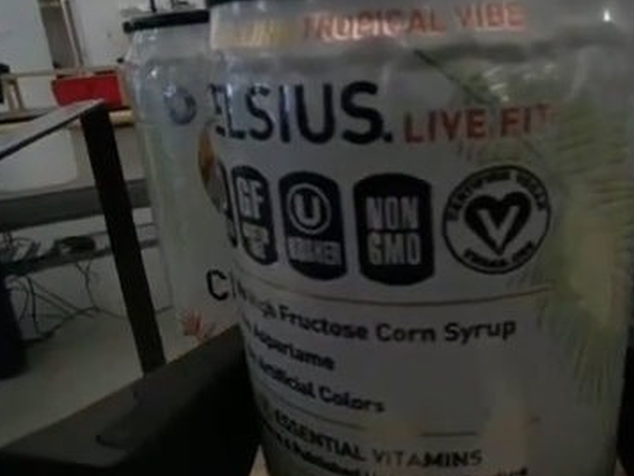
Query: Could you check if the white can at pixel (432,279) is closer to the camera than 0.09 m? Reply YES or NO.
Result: YES.
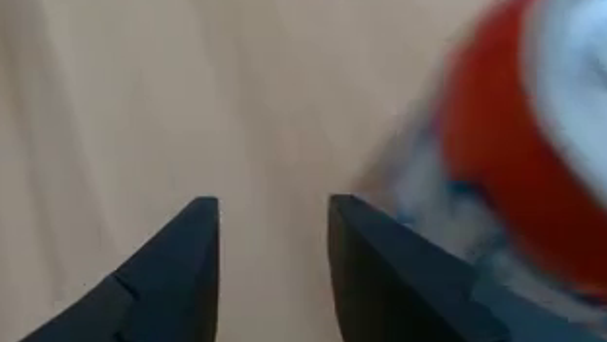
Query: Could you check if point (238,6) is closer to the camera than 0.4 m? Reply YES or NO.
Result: YES.
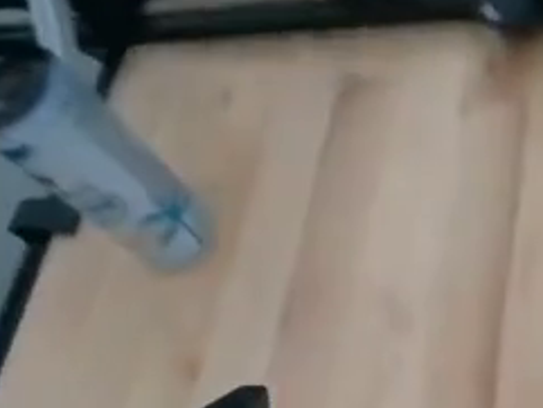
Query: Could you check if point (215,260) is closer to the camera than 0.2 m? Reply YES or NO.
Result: NO.
